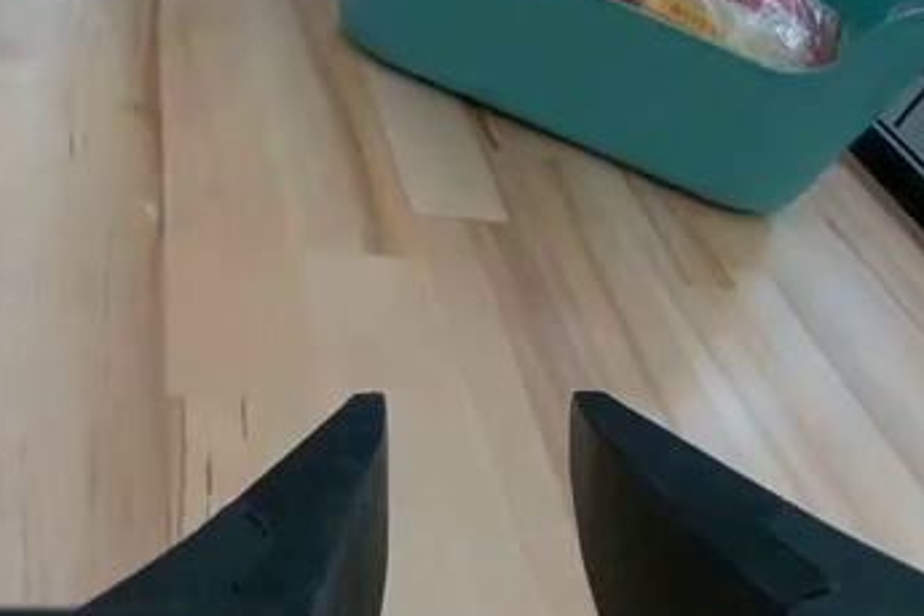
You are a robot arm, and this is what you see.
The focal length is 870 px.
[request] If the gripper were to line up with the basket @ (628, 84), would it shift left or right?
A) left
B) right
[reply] B) right
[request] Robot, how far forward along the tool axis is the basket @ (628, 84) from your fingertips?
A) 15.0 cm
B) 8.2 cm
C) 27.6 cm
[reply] C) 27.6 cm
